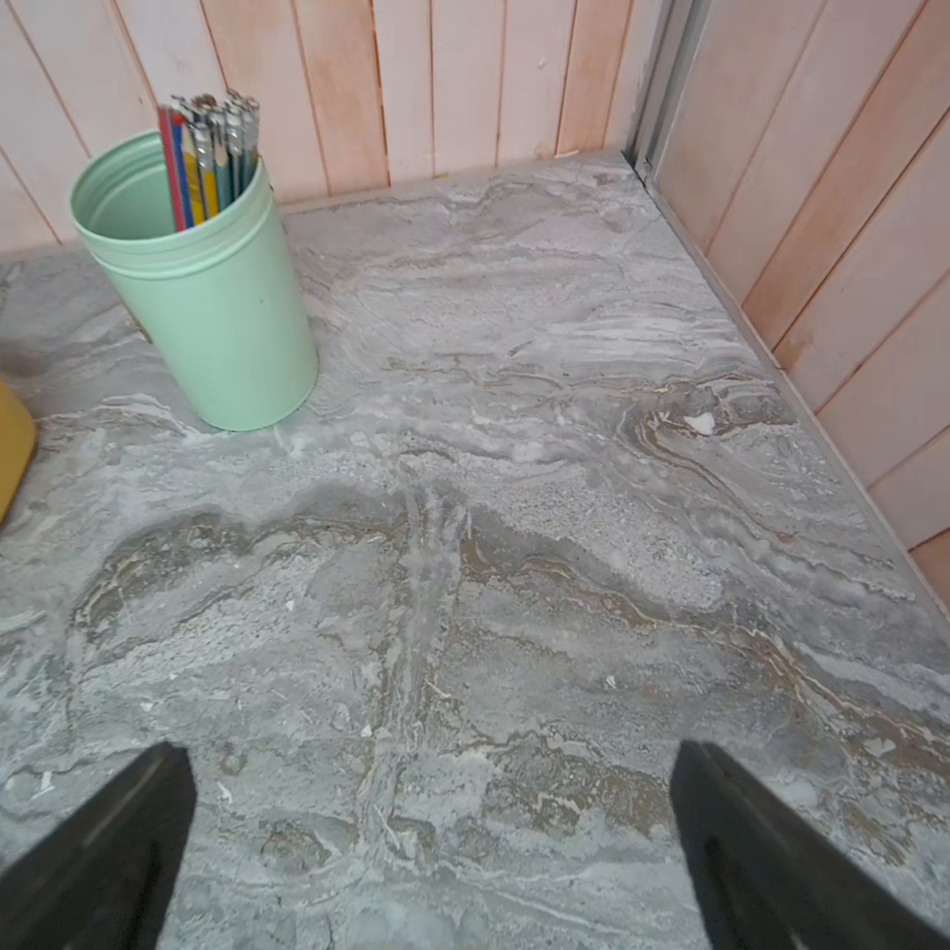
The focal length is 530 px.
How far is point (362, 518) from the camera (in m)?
0.374
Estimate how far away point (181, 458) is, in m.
0.404
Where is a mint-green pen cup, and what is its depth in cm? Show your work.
Location: (206, 282)
Opposite edges: (138, 322), (281, 227)
Apparent size = sqrt((281 - 138)^2 + (322 - 227)^2) = 172 px
True size: about 10.4 cm
Distance from the camera = focal length * true size / apparent size = 530 * 10.4 / 172 = 32.0 cm
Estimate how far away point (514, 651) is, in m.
0.326
